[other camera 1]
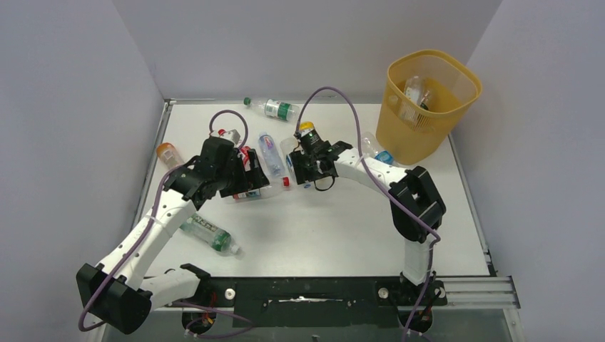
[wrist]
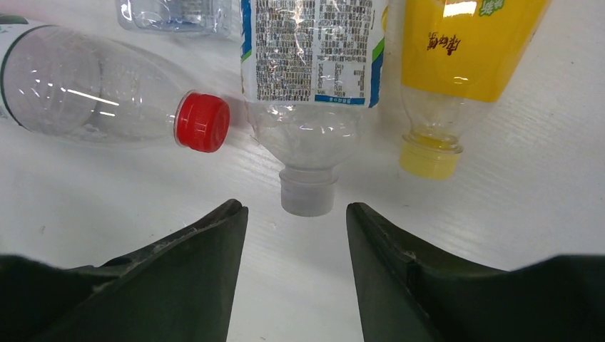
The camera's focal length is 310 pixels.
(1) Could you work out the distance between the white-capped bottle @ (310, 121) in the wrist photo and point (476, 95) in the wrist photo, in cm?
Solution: Approximately 7.5 centimeters.
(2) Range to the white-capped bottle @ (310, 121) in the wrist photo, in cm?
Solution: Approximately 13.7 centimeters.
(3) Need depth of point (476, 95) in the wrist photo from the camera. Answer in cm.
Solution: Approximately 13.7 centimeters.
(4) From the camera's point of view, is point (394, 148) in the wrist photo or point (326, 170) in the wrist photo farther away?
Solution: Point (394, 148) in the wrist photo.
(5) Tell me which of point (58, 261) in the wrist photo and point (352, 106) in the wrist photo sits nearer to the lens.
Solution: Point (352, 106) in the wrist photo.
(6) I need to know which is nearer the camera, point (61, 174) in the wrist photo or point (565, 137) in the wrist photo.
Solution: Point (565, 137) in the wrist photo.
